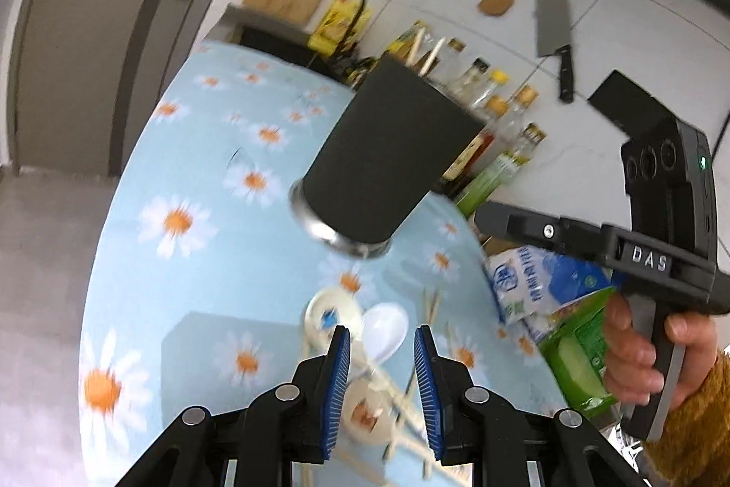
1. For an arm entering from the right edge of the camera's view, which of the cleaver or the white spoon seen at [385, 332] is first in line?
the cleaver
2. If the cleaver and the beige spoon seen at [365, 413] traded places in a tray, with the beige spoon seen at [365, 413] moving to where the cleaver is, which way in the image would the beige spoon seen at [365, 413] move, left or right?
right
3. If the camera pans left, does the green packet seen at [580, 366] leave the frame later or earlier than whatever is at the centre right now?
earlier
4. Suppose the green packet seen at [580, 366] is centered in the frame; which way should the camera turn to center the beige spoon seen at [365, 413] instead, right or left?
left
